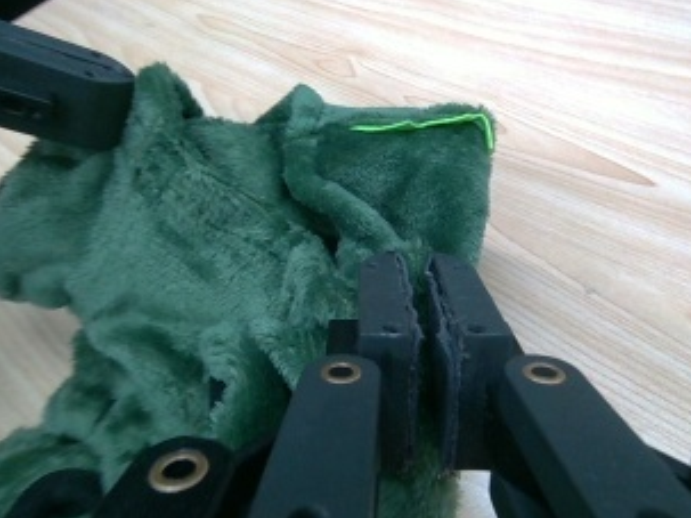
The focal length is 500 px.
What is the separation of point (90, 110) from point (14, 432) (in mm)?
124

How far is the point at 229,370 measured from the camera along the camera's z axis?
10.6 centimetres

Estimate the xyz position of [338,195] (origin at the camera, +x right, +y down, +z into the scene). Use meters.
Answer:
(-0.001, -0.016, 0.124)

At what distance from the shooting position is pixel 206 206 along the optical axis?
139mm

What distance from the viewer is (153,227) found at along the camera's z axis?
0.141 meters

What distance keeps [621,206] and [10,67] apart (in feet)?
0.716

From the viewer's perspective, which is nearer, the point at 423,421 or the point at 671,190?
the point at 423,421

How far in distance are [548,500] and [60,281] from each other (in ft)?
0.486

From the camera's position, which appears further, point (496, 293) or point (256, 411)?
point (496, 293)

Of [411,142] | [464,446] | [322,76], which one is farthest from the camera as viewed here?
[322,76]

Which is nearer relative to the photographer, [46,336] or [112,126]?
[112,126]

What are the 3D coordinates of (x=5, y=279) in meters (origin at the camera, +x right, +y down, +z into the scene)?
(-0.103, 0.006, 0.155)

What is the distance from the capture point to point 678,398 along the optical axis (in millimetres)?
158

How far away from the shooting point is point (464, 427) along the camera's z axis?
0.078m

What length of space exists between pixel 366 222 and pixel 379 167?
0.092ft

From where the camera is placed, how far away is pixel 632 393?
0.532ft

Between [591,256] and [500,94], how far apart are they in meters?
0.108

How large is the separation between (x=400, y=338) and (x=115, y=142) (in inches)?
4.46

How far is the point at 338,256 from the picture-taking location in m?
0.119

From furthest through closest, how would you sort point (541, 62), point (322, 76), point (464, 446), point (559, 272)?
point (322, 76) → point (541, 62) → point (559, 272) → point (464, 446)

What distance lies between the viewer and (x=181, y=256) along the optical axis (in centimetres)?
13.6

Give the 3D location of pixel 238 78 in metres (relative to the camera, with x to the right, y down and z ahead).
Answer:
(-0.066, -0.113, 0.313)

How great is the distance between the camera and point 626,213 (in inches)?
7.95
